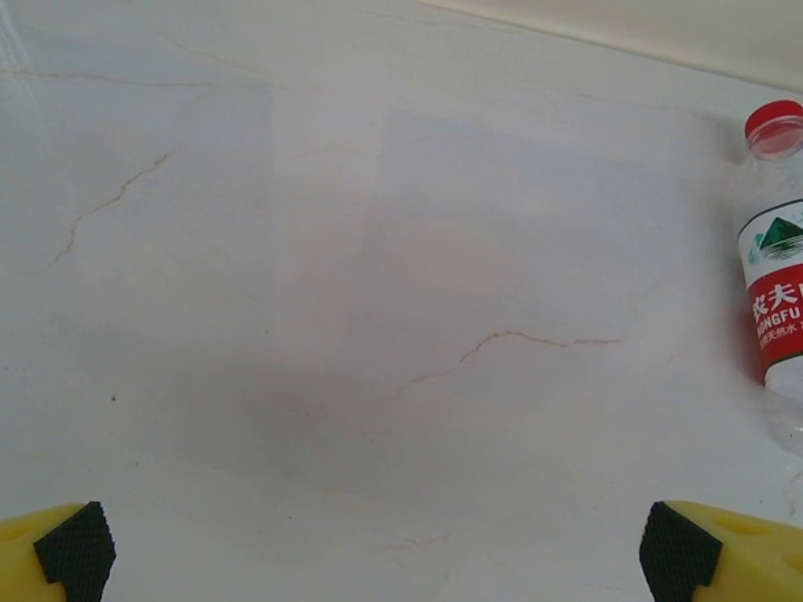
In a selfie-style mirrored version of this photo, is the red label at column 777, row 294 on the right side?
no
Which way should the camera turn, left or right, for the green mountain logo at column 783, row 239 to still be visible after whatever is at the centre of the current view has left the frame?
right
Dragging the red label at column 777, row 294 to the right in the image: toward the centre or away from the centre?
away from the centre
